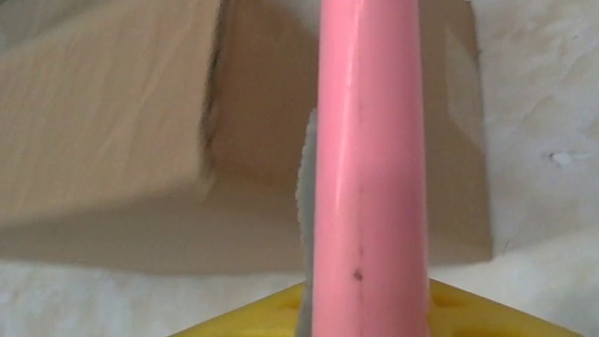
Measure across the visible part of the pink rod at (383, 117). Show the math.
Real span ≈ 1.3 cm
Edge pixels: (318, 117), (422, 117)
Span in pixels = 422 - 318 = 104 px
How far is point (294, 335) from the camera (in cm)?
6.8
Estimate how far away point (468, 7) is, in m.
0.245
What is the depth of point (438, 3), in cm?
20.1
